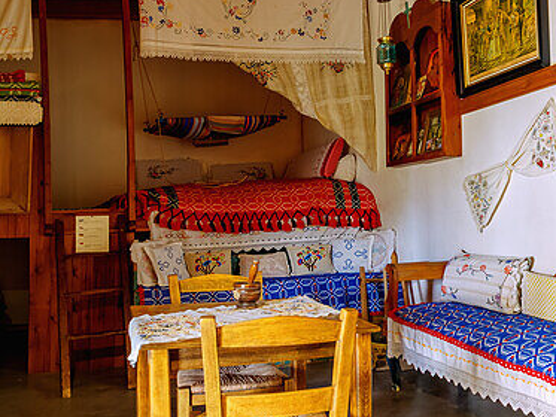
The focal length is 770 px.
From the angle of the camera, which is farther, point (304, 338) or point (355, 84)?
point (355, 84)

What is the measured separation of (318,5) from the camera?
22.4 feet

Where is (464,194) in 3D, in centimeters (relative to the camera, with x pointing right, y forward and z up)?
(132, 534, 10)

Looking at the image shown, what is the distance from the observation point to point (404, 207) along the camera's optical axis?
21.2ft

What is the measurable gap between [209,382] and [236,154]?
22.9 ft

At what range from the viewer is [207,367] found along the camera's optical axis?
2.33 metres

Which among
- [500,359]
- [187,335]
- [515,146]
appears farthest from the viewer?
[515,146]

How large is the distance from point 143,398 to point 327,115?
3.94 meters

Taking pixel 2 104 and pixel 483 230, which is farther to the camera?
pixel 2 104

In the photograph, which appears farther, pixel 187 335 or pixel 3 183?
pixel 3 183

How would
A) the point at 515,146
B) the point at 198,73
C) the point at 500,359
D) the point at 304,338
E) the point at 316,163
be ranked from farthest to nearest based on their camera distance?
1. the point at 198,73
2. the point at 316,163
3. the point at 515,146
4. the point at 500,359
5. the point at 304,338

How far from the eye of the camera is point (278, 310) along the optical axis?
3454mm

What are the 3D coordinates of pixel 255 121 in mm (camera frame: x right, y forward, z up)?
(-218, 8452, 960)

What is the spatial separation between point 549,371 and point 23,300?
663 cm

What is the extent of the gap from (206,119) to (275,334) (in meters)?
6.15

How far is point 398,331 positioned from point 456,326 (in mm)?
719

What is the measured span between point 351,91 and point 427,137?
4.18 feet

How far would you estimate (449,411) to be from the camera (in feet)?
14.5

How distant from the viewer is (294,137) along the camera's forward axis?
30.7 feet

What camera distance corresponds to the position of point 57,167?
8.77 m

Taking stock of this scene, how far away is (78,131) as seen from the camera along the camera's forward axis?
347 inches

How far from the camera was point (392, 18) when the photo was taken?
656 centimetres

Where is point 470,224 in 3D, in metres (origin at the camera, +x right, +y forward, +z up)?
(1.35, 5.28, -0.11)
